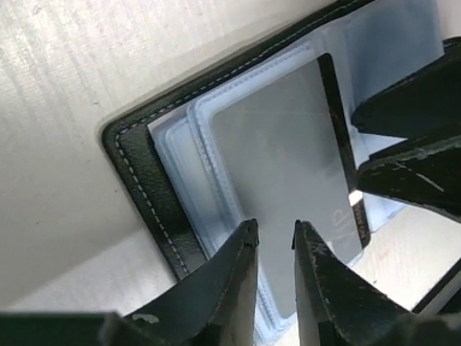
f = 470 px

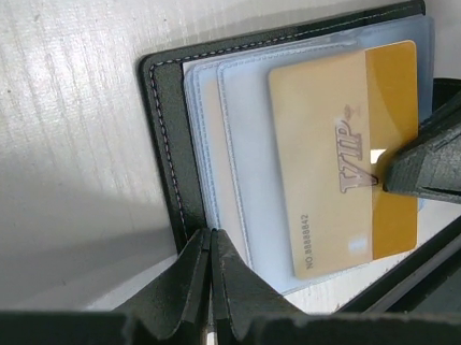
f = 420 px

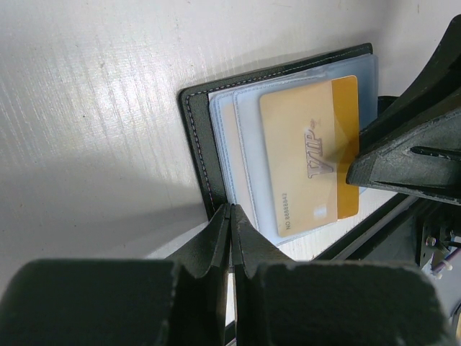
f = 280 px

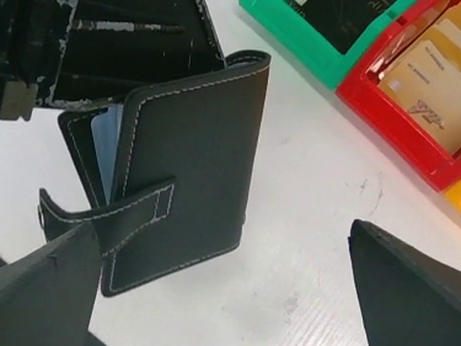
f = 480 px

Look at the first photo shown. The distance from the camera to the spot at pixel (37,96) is 12 centimeters.
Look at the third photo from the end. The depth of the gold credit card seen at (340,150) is 16 centimeters.
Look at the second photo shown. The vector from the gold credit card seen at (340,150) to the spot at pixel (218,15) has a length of 6 centimeters.
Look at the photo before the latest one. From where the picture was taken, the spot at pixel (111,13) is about 10 centimeters away.
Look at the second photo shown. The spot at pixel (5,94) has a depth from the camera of 10 centimeters.
